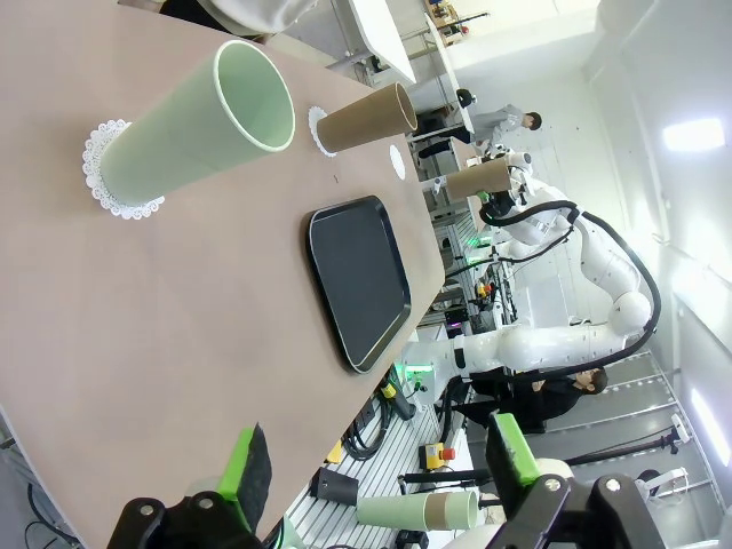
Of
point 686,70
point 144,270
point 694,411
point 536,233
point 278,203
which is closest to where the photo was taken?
point 144,270

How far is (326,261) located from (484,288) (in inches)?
89.17

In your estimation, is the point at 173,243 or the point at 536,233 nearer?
the point at 173,243

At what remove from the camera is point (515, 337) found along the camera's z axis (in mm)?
1046

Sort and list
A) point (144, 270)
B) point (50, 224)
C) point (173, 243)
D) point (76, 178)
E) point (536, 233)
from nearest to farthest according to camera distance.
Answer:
point (50, 224)
point (76, 178)
point (144, 270)
point (173, 243)
point (536, 233)

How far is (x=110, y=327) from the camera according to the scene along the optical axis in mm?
284

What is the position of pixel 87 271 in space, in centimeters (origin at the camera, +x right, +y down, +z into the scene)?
(-21.9, -0.5, 27.4)

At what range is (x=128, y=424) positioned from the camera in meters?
0.278

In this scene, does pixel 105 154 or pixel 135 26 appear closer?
pixel 105 154

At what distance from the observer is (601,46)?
3.377 metres

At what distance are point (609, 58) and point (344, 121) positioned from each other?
13.770ft

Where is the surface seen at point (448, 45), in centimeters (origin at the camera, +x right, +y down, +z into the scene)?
(89.0, -251.9, 394.5)

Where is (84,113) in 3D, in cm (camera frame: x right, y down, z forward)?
(-24.7, -14.3, 28.2)

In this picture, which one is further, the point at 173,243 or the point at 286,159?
the point at 286,159

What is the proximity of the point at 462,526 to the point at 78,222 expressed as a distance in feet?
2.618

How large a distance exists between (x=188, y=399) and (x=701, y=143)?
3.066m

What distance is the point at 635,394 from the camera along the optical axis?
3.339 metres

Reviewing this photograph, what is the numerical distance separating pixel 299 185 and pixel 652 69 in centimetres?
336.0

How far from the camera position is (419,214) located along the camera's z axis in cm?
114.6

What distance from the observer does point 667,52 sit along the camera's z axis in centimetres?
206.6

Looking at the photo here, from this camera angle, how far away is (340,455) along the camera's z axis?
77.1cm

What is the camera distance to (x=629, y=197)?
4.143m

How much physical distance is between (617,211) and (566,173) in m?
0.842
